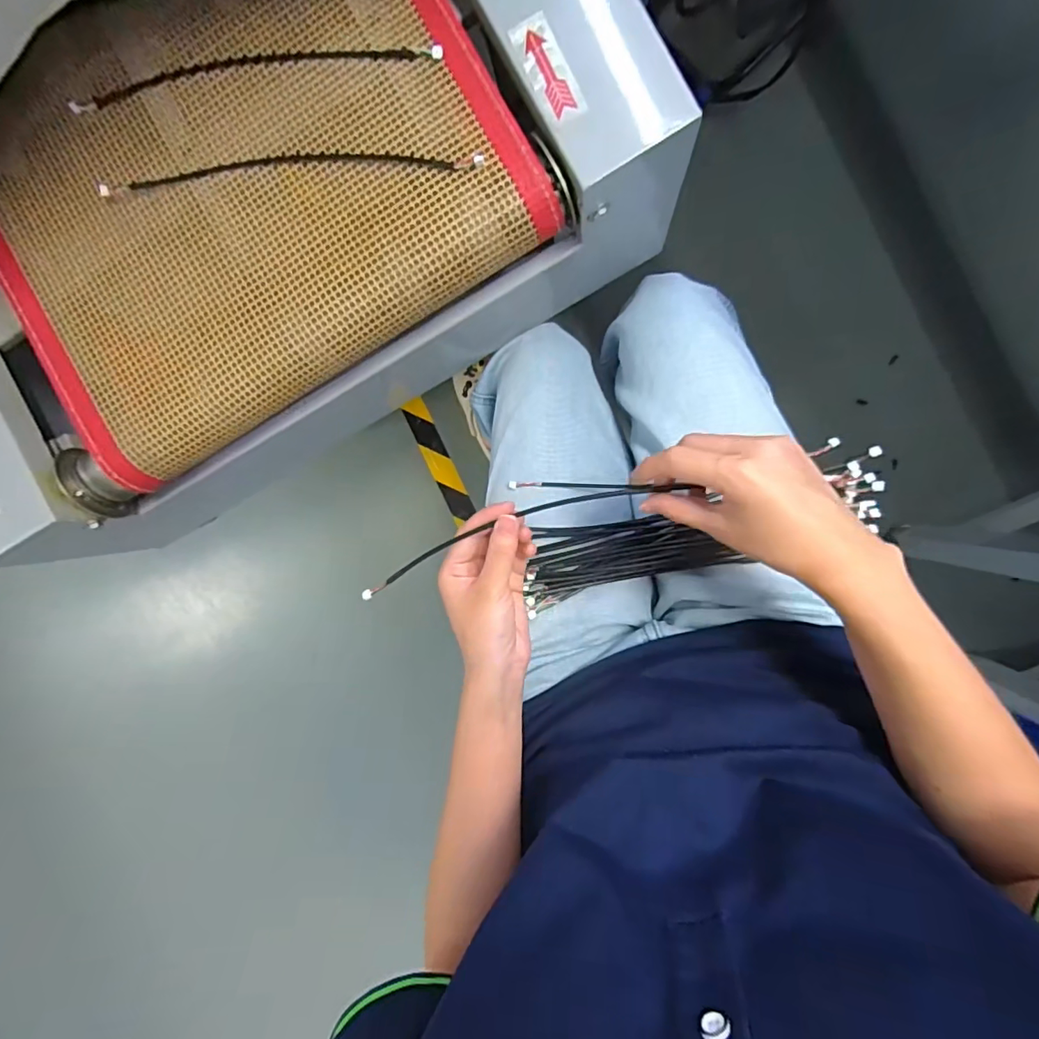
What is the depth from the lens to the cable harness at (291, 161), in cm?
38.0
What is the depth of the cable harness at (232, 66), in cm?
38.1
